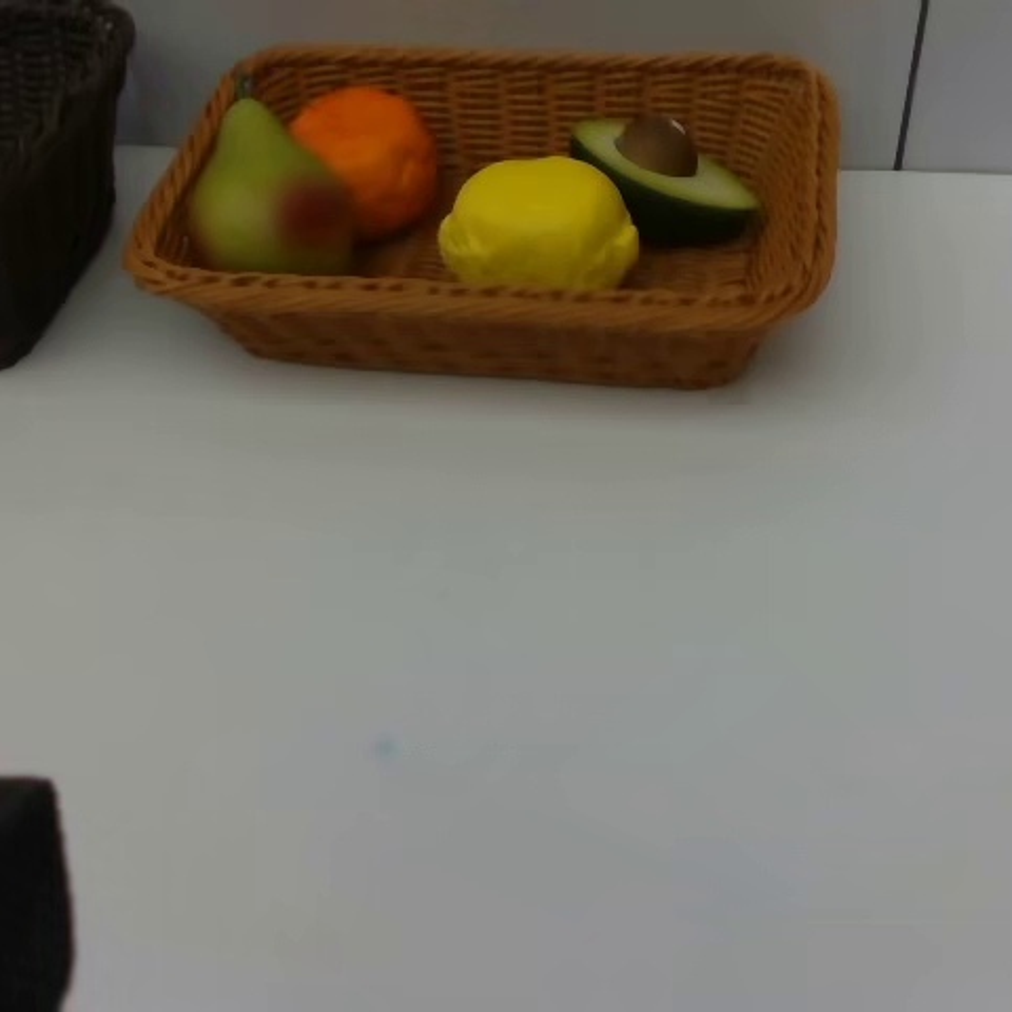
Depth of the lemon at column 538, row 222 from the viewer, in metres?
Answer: 0.531 m
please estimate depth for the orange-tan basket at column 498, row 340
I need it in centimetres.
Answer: 53.4 cm
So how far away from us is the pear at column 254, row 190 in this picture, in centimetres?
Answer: 53.5 cm
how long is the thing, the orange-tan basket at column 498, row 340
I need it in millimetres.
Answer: 294 mm
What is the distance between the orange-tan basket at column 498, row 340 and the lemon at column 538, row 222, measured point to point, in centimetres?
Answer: 5.2 cm
